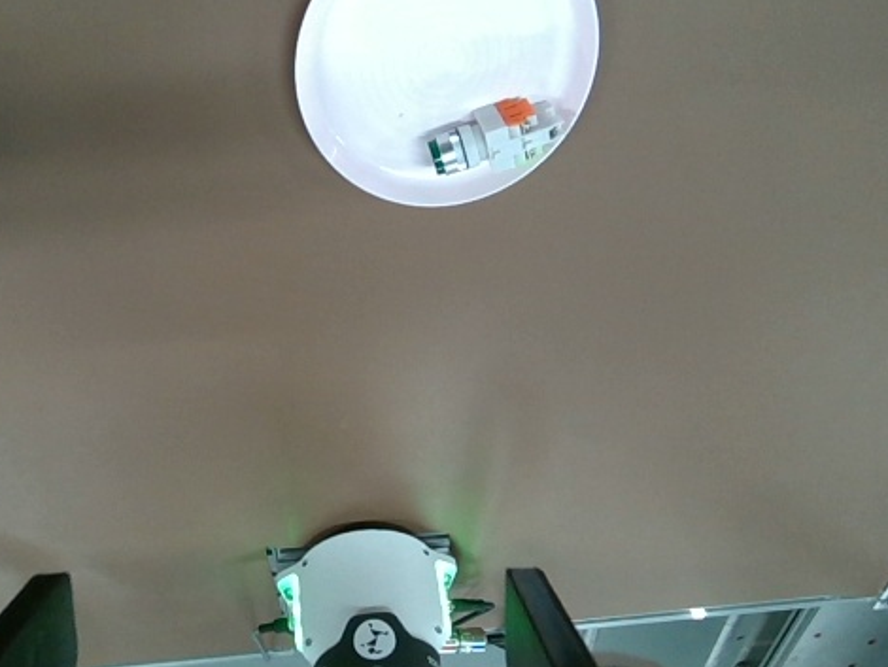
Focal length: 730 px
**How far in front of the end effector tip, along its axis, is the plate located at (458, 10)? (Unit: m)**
0.299 m

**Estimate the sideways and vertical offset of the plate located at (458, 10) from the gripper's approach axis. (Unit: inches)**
Right by 3.4 in and up by 8.3 in

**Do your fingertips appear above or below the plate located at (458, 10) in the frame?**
Below

